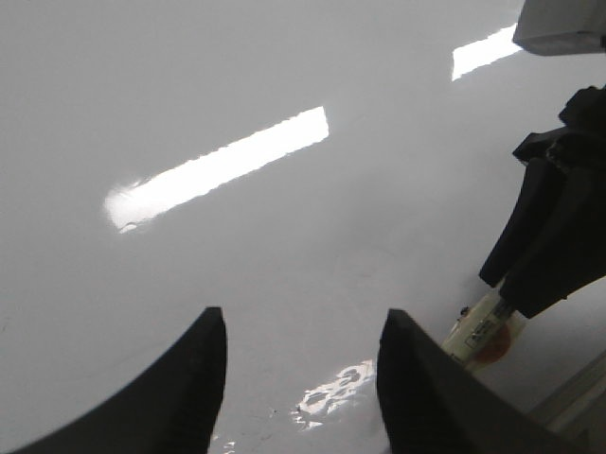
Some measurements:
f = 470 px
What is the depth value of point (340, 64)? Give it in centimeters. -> About 40.9 cm.
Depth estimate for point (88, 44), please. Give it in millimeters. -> About 368 mm.
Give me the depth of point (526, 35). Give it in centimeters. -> About 20.6 cm.
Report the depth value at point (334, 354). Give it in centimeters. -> About 29.2 cm.
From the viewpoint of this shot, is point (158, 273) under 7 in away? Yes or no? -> No.
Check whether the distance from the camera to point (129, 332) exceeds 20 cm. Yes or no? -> Yes.
